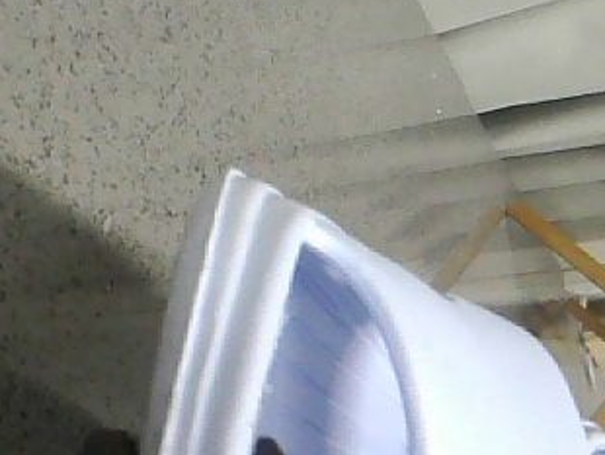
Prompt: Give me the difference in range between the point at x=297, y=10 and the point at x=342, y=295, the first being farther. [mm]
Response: 305

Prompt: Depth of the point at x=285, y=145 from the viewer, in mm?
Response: 420

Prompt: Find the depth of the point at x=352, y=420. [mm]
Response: 161

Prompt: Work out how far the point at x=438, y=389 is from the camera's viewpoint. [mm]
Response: 146

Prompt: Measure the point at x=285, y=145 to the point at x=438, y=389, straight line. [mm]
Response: 282

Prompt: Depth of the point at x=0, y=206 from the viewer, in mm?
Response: 221

